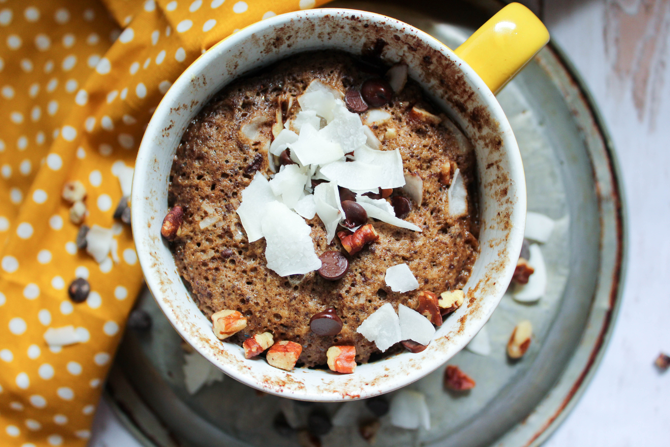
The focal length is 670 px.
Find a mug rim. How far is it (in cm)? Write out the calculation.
Location: (185, 86)
Opposite edges: (142, 145), (520, 246)
Span in pixels = √((520 - 142)² + (246 - 145)²) = 391 px
True span ≈ 10.0 cm
Distance = focal length × true span / span in pixels = 670 × 10.0 / 391 = 17.1 cm
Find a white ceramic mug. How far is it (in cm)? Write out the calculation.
Location: (440, 89)
Opposite edges: (132, 200), (524, 179)
Span in pixels = √((524 - 132)² + (200 - 179)²) = 393 px
True span ≈ 10.3 cm
Distance = focal length × true span / span in pixels = 670 × 10.3 / 393 = 17.6 cm
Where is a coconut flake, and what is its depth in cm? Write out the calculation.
Location: (288, 241)
Opposite edges: (270, 202), (301, 273)
Span in pixels = √((301 - 270)² + (273 - 202)²) = 77 px
True span ≈ 2.0 cm
Distance = focal length × true span / span in pixels = 670 × 2.0 / 77 = 17.4 cm
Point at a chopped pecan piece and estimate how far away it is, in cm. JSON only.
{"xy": [359, 238], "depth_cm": 17.6}
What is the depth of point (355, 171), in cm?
17.7
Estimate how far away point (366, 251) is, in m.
0.180
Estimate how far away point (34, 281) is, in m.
0.231
